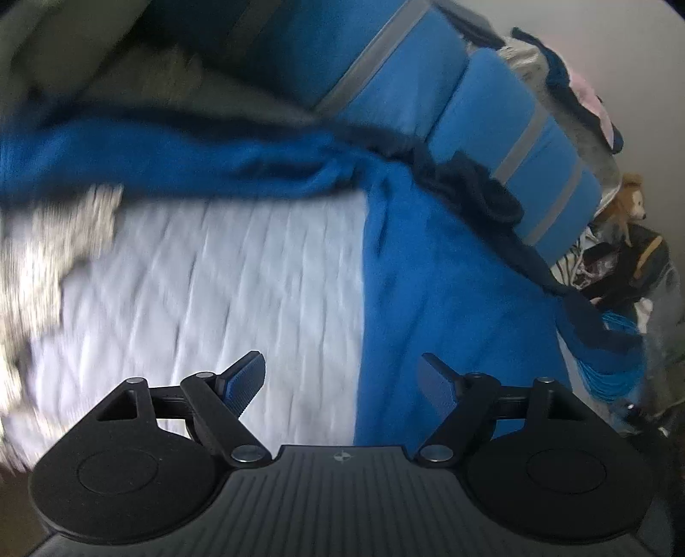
**Give the 3D distance separating the dark cloth at (484, 189) and the spot at (495, 328).**
Around 29.6 cm

**If I drew a straight line from the pale quilted bedcover at (214, 291) to the blue garment at (450, 279), how long would it be?**
Around 28.6 cm

**I need the actual distance from the spot at (382, 348) to the spot at (392, 288), not the on-screen one.**
Around 7.3 cm

